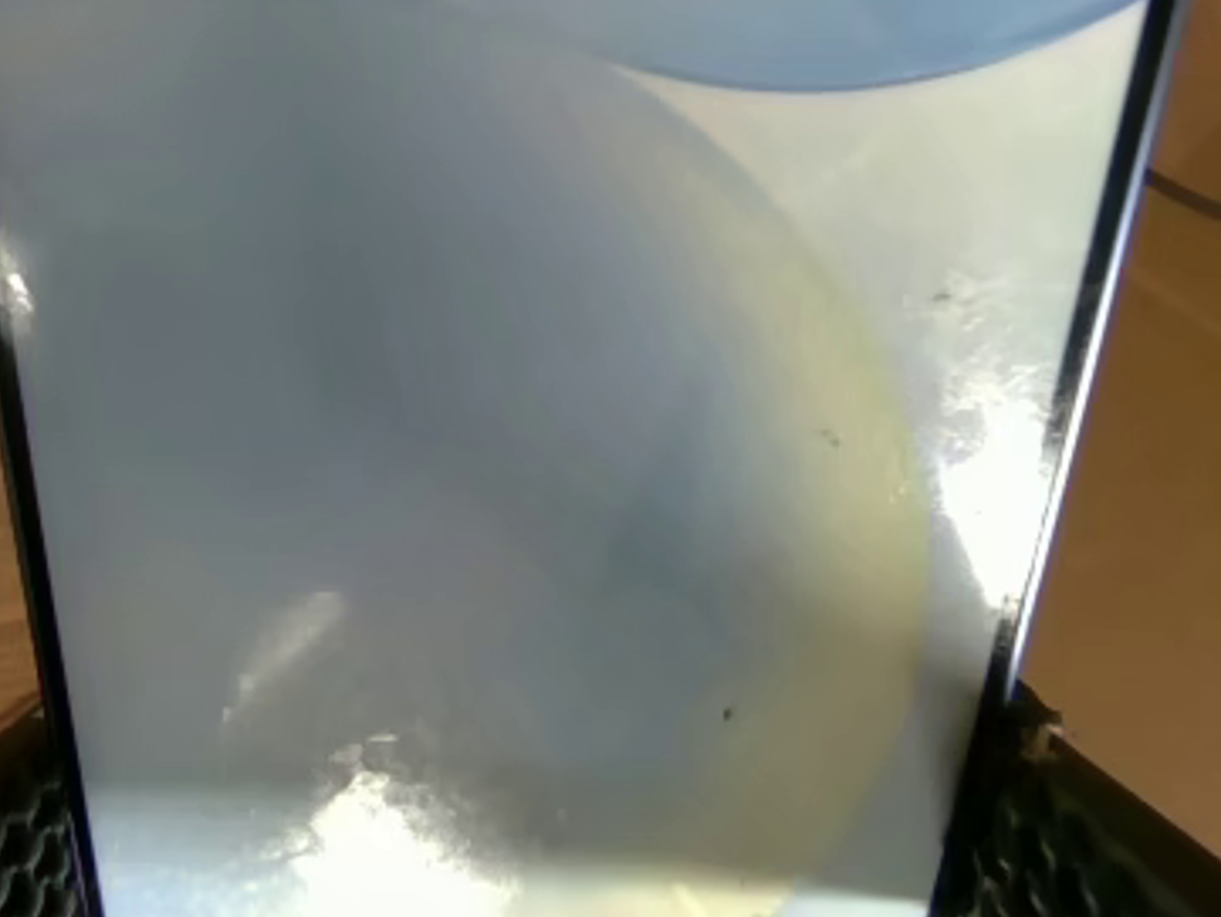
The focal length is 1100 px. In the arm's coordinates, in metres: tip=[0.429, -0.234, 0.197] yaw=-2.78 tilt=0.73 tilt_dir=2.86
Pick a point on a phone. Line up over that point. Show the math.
Phone: at (556, 116)
Where the gripper would land: (462, 780)
Gap right in the image ~ 0.018 m
Gap up in the image ~ 0.052 m
Image right, in the arm's axes = (cos(yaw), sin(yaw)) = (cos(-2.78), sin(-2.78)) = (-0.935, -0.354)
Image up, in the arm's axes = (-sin(yaw), cos(yaw)) = (0.354, -0.935)
Move = gap right * image right + gap up * image up = 0.018 * (-0.935, -0.354) + 0.052 * (0.354, -0.935) = (0.002, -0.055) m
Target = tip + move = (0.429, -0.234) + (0.002, -0.055) = (0.431, -0.289) m
Length of the move = sqrt(0.002**2 + (-0.055)**2) = 0.055 m
Lined up to begin with (within 0.02 m)? 0.055 >= 0.02, so no
